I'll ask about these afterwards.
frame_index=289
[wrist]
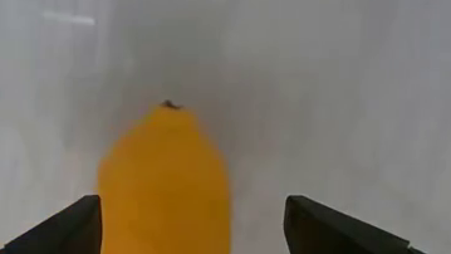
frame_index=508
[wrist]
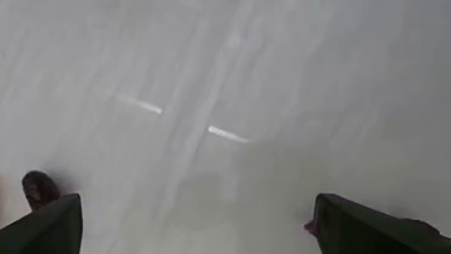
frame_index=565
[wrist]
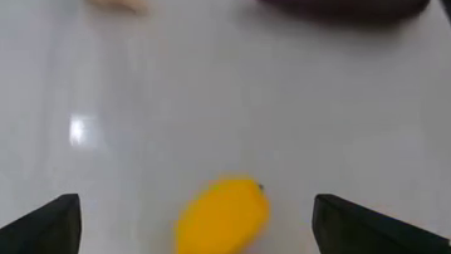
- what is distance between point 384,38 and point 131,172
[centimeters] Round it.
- About 26 cm.
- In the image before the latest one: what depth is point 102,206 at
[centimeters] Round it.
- About 24 cm.
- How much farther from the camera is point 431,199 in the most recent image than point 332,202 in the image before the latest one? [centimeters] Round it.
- 21 cm.
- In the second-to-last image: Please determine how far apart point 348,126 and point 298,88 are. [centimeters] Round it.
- About 3 cm.
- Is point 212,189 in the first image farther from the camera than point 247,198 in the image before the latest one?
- No.
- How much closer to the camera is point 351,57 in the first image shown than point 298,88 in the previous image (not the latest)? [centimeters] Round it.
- 8 cm.
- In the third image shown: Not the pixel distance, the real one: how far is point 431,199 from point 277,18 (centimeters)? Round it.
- About 19 cm.
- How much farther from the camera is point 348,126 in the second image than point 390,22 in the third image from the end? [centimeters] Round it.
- 8 cm.
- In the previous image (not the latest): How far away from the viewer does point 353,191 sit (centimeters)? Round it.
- About 23 cm.
